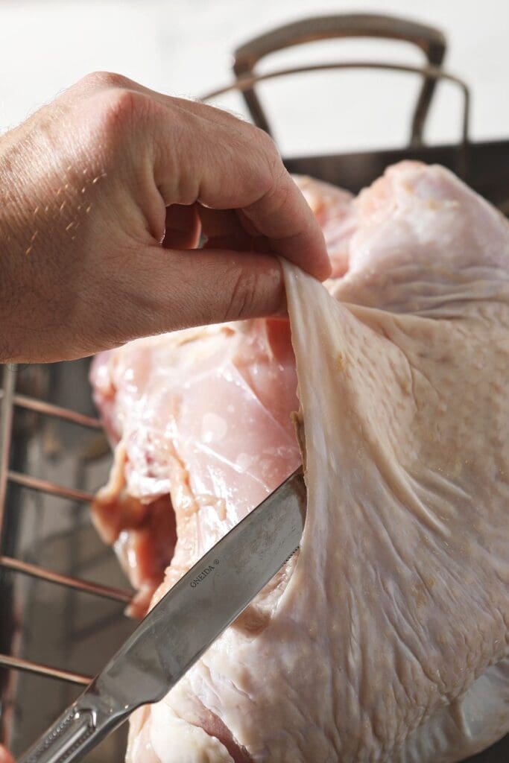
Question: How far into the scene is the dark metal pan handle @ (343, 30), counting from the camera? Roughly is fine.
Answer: 77 cm.

